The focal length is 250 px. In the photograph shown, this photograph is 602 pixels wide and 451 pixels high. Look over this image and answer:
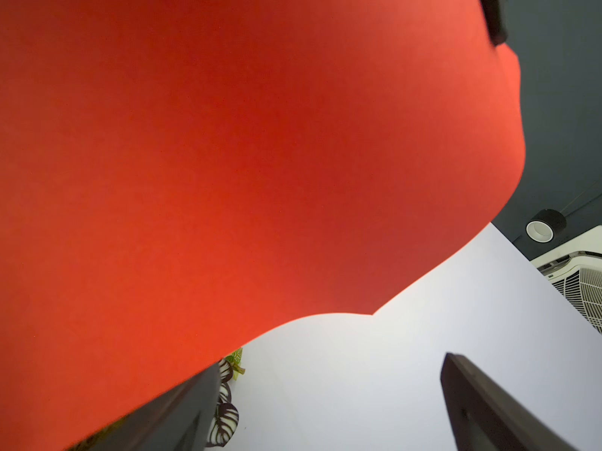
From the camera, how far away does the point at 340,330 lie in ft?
1.788

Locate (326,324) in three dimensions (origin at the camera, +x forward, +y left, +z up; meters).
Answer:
(0.553, -0.059, -0.205)

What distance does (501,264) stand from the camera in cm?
61.0

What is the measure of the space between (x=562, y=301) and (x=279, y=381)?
2.222ft

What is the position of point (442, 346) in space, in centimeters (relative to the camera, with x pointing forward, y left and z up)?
(51.5, -30.4, -24.1)

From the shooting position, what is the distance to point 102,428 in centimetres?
18.9

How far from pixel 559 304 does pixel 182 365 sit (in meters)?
0.791

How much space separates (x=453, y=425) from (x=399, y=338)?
0.494 meters

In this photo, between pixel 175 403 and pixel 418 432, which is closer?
pixel 175 403

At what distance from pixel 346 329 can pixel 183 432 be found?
0.499 m

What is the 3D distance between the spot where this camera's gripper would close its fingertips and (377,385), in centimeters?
48.4

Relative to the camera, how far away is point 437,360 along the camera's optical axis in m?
0.502

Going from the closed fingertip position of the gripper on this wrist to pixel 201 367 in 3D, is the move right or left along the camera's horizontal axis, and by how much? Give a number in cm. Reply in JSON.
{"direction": "left", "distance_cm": 7.9}

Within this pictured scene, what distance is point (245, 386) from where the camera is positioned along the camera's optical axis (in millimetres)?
504

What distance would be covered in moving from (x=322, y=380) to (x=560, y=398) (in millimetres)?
472

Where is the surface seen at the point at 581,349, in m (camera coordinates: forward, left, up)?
(0.498, -0.613, -0.253)

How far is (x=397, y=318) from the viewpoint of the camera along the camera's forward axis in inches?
21.72

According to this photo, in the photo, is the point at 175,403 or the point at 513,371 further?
the point at 513,371

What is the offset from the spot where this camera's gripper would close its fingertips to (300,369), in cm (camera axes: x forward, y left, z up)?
(41.7, 0.7, -22.1)

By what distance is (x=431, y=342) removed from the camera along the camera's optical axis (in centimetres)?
52.0

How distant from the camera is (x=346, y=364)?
50.9 cm

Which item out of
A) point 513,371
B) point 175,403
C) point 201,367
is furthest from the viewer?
point 513,371

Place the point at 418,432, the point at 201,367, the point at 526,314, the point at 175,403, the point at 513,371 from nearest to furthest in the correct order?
the point at 175,403
the point at 201,367
the point at 418,432
the point at 513,371
the point at 526,314

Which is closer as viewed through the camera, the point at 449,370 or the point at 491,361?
the point at 449,370

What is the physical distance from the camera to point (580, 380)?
470 millimetres

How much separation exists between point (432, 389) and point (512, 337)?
223 mm
